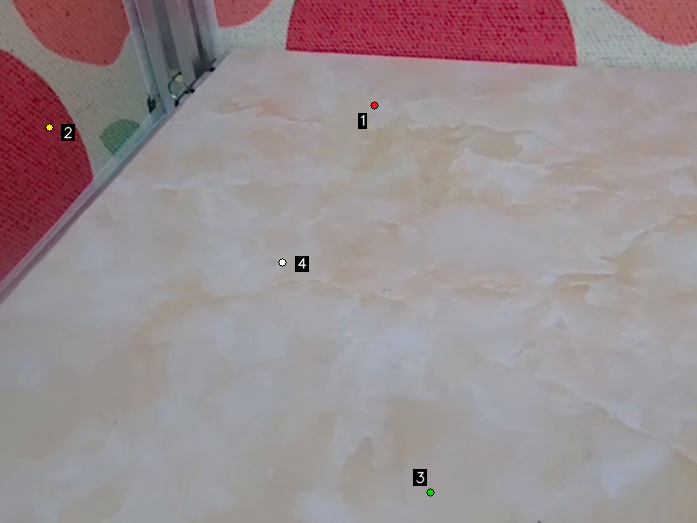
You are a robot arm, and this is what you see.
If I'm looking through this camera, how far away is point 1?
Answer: 389 mm
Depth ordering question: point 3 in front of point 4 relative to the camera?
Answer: yes
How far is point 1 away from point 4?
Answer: 131 mm
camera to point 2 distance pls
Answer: 413 mm
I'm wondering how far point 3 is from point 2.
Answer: 312 mm
